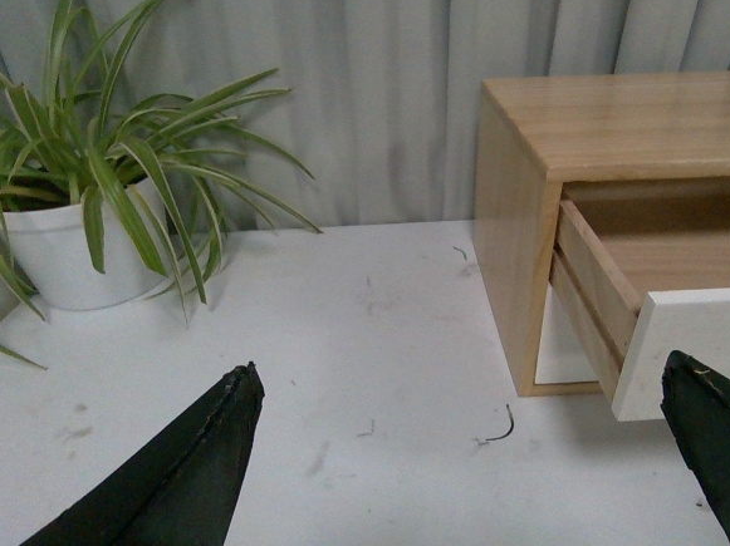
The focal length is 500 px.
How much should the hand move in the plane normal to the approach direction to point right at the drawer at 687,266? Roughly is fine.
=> 8 in right, 5 in down
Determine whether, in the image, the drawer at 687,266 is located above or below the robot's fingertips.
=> above
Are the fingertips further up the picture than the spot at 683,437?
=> yes
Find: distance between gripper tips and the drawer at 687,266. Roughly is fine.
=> 13 in
